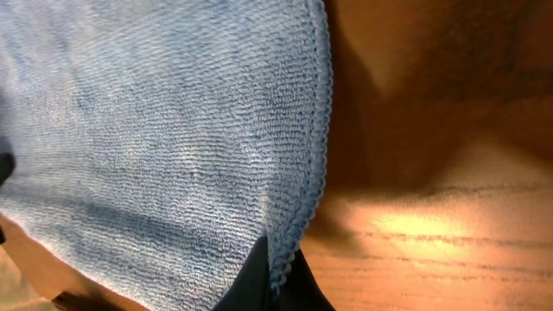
What's the spatial distance between the surface at (190,193) and the surface at (141,255)?

About 6.0 centimetres.

I wonder if the surface at (317,55) is further away from the camera than the surface at (190,193). Return a boolean.

False

Depth check: is the surface at (51,22) in front of the surface at (340,250) from the camera's point of view? Return a boolean.

False

What is the distance between the camera and the surface at (289,158)?

Roughly 9.9 centimetres.

what is distance of the surface at (159,74) to the camera

About 12.2 centimetres from the camera.

